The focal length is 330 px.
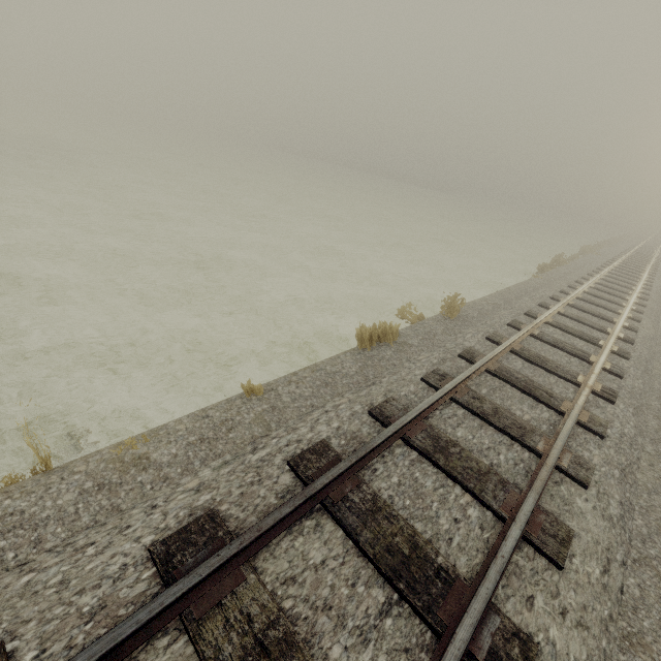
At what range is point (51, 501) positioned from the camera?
298cm

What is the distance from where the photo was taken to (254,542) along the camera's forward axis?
2.80 m

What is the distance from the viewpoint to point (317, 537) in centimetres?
302

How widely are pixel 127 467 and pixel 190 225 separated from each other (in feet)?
43.6

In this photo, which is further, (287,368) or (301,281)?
(301,281)

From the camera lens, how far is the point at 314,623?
8.15 ft

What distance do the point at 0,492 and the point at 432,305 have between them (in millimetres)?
11586

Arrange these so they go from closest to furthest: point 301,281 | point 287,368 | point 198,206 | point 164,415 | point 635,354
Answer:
point 164,415 < point 287,368 < point 635,354 < point 301,281 < point 198,206

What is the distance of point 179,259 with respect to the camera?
1115 cm

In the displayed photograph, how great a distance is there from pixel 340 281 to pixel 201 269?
190 inches

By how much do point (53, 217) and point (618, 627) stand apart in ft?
54.7

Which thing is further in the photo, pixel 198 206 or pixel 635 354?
pixel 198 206

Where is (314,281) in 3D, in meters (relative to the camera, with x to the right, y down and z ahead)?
(-0.57, -1.76, 11.87)

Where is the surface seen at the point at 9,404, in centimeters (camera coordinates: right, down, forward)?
(-490, 113, 505)

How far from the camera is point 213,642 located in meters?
2.24

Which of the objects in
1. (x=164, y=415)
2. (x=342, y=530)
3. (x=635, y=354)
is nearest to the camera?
(x=342, y=530)

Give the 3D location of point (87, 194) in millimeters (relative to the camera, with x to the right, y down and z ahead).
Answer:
(-10890, -6081, 14797)

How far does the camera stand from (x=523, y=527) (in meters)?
3.26

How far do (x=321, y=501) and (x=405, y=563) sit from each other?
91cm

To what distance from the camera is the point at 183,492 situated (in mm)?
3191

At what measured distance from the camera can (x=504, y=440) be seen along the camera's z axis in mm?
4656
